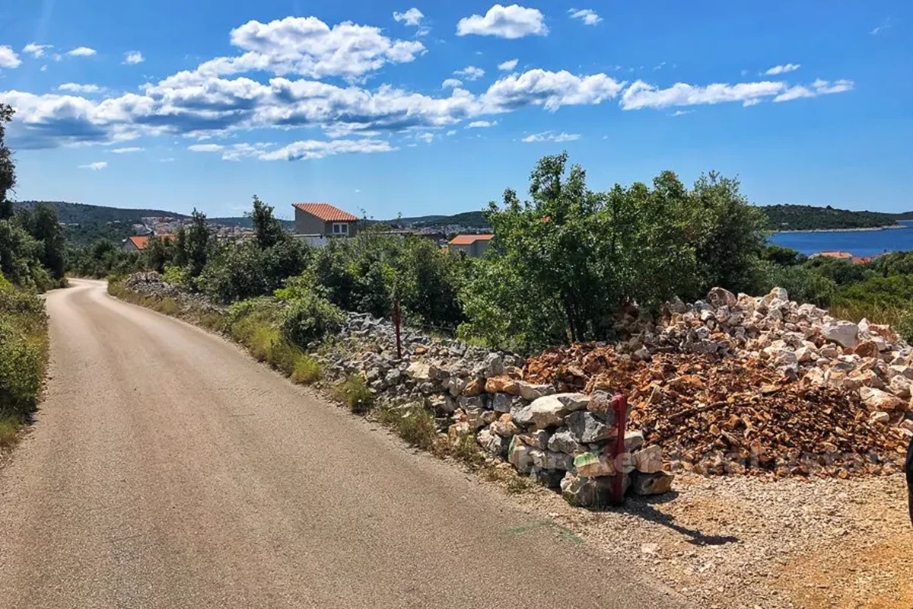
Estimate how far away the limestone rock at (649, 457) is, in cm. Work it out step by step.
Edges: (633, 459), (662, 459)
Physical size: about 28.3 cm
Apparent size = 662 - 633 = 29 px
Focal length: about 650 px
Distance = focal length * physical size / apparent size = 650 * 28.3 / 29 = 634.3 cm
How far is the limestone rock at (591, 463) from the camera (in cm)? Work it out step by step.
Edges: (573, 464), (614, 464)
Physical size: about 38.5 cm
Apparent size = 614 - 573 = 41 px
Distance = focal length * physical size / apparent size = 650 * 38.5 / 41 = 610.4 cm
